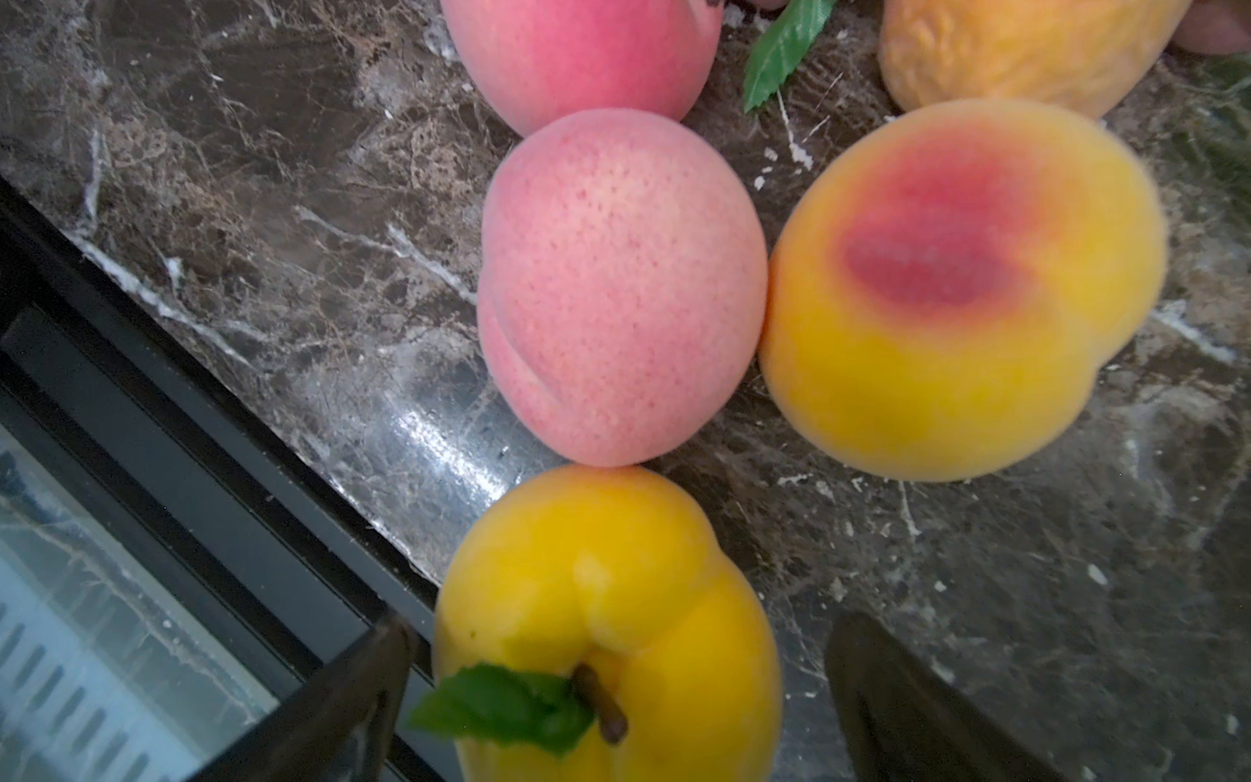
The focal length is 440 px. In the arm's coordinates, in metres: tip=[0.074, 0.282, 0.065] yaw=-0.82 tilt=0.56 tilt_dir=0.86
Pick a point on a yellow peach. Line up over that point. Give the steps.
Yellow peach: pixel (594, 562)
Where the gripper would land: (625, 637)
Offset right in the image ≈ -0.006 m
Offset up in the image ≈ 0.017 m
Image right, in the arm's axes = (cos(yaw), sin(yaw)) = (cos(-0.82), sin(-0.82)) = (0.682, -0.731)
Image up, in the arm's axes = (-sin(yaw), cos(yaw)) = (0.731, 0.682)
Move = offset right × image right + offset up × image up = -0.006 × (0.682, -0.731) + 0.017 × (0.731, 0.682) = (0.008, 0.016) m
Target = tip + move = (0.074, 0.282) + (0.008, 0.016) = (0.082, 0.298) m
Distance to move = √(0.008² + 0.016²) = 0.018 m
Already lined up (within 0.02 m)? 0.018 < 0.02, so yes
